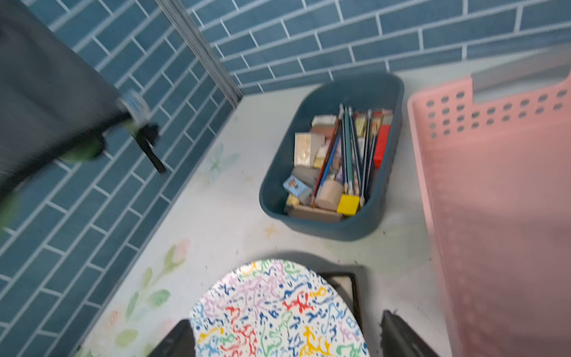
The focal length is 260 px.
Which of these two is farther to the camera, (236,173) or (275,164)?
(236,173)

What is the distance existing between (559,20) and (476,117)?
206 mm

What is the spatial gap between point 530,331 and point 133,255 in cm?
67.0

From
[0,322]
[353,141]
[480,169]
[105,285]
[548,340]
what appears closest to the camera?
[548,340]

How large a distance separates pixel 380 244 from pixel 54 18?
63.6 centimetres

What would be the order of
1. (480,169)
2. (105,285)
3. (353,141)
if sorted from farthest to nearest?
(105,285) > (353,141) > (480,169)

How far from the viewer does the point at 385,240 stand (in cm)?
30.9

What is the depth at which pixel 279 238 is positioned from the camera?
1.261 ft

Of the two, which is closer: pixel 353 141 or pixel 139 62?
pixel 353 141

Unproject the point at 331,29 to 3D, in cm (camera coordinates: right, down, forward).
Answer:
(8.9, -26.8, 49.8)

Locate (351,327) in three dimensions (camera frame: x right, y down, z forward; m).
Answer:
(0.063, 0.134, 0.246)

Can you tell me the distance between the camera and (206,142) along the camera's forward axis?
0.702 m

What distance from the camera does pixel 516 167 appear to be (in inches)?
11.00

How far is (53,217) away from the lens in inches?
18.52

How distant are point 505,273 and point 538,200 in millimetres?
79

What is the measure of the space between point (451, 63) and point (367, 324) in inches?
16.06

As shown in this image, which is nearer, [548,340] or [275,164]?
[548,340]

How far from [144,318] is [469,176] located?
51.7 cm

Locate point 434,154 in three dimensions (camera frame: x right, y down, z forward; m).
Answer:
(0.192, -0.029, 0.333)

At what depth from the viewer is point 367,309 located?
277 millimetres

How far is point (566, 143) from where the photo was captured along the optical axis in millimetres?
269

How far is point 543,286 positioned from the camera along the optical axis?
0.219 m

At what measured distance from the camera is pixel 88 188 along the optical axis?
0.508m
